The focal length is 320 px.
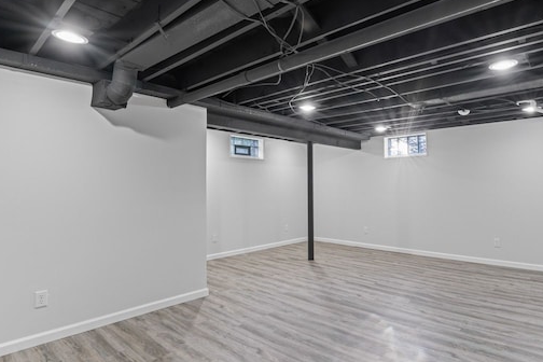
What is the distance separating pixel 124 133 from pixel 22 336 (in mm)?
1967

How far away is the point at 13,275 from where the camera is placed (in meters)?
2.78

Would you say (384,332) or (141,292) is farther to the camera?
(141,292)

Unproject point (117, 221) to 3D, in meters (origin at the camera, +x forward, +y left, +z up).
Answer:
(3.34, 1.52, -0.41)

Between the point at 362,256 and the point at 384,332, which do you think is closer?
the point at 384,332

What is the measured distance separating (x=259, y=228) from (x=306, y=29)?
506cm

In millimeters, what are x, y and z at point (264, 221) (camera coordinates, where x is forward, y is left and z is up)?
(6980, 131, -880)

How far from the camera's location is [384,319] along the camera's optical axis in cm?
312

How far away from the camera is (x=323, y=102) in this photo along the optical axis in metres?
4.35

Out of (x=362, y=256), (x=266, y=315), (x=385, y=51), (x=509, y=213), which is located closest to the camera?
(x=385, y=51)

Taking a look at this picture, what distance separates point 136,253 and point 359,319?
2.39 m

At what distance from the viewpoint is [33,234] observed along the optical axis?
289 centimetres

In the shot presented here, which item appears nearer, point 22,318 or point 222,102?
point 22,318

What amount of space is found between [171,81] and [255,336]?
272 centimetres

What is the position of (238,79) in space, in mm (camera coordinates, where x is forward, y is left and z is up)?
(2924, 277, 887)

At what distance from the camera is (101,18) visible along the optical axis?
95.5 inches

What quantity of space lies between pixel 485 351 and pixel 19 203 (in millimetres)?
3981

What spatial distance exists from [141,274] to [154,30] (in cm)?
241

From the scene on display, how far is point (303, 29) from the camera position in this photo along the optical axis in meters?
2.24

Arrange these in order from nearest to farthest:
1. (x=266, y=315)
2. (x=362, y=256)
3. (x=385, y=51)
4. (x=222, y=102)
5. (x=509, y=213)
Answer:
(x=385, y=51) → (x=266, y=315) → (x=222, y=102) → (x=509, y=213) → (x=362, y=256)

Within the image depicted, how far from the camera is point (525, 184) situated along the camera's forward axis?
16.0ft

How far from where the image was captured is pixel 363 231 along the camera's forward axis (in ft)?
22.8

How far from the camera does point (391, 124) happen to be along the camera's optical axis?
5666 millimetres
